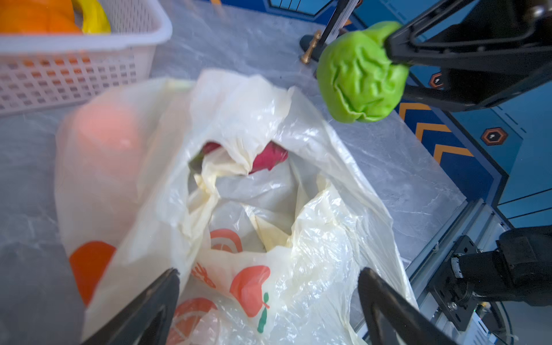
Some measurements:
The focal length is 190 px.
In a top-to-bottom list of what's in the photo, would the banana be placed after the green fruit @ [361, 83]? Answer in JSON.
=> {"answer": "no"}
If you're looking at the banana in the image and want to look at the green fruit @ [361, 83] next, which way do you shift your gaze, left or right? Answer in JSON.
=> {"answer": "right"}
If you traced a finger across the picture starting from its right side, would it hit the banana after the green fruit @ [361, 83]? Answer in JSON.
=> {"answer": "yes"}
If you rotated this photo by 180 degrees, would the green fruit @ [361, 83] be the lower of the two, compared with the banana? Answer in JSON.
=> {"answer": "no"}
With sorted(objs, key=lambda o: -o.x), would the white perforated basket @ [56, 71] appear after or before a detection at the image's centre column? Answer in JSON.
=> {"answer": "after"}
